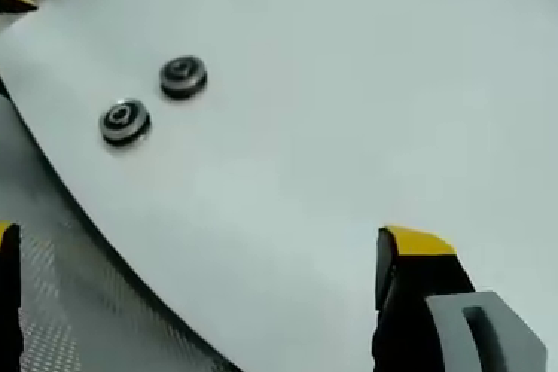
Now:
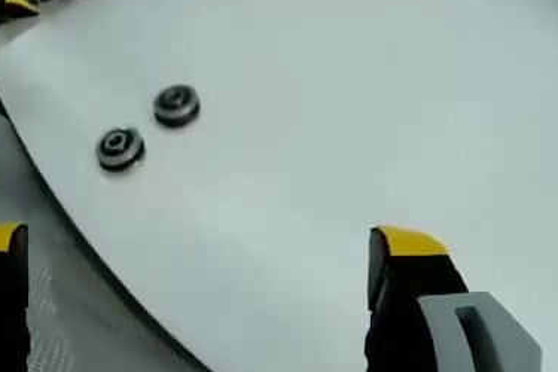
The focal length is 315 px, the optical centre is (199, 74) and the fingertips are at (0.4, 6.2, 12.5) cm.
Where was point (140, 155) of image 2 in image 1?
[146, 129]
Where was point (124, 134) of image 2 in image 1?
[128, 107]
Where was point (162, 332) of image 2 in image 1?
[172, 316]
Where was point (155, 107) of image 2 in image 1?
[161, 79]
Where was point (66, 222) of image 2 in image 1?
[71, 205]
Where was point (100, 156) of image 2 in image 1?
[103, 131]
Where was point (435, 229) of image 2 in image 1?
[440, 226]
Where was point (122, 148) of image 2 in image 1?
[127, 121]
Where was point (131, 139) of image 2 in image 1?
[136, 112]
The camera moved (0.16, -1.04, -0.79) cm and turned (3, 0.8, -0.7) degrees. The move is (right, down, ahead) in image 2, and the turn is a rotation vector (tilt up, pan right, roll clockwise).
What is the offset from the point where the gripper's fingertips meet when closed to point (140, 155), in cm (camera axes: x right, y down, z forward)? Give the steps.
Same point in image 1: (146, 129)
Lens distortion: small
Corrected for the turn = (146, 129) rotated by (-3, -0.8, 0.7) degrees = (140, 146)
Shift in y = 146 - 155 = -9 px, too small to triangulate
Depth ≈ 25.8 cm
Right of the camera ≈ -5.0 cm
Down from the camera ≈ 6.9 cm
From the fingertips = (right, down, depth) - fingertips = (-5.0, 6.9, 25.8) - (0.4, 6.2, 12.5) = (-5.4, 0.7, 13.3) cm
Is that point where the fingertips would close? no
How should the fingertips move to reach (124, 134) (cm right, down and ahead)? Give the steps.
Same point in image 1: (128, 107)
Lens distortion: small
Corrected for the turn = (128, 107) rotated by (-3, -0.8, 0.7) degrees = (122, 123)
Shift in y = 123 - 134 = -11 px
Pixels from centre = 123 - 74 = 49 px
Depth = (focal length * move down - pixels from centre * move ahead) / shift = (315 * (-1.04) - 49 * (-0.79)) / (-11) = (-327.6 - (-38.71)) / (-11) = -288.89 / (-11) = 26.3 cm
Right of the camera ≈ -6.5 cm
Down from the camera ≈ 5.2 cm
From the fingertips = (right, down, depth) - fingertips = (-6.5, 5.2, 26.3) - (0.4, 6.2, 12.5) = (-6.9, -1.0, 13.8) cm
Is that point where the fingertips would close? no
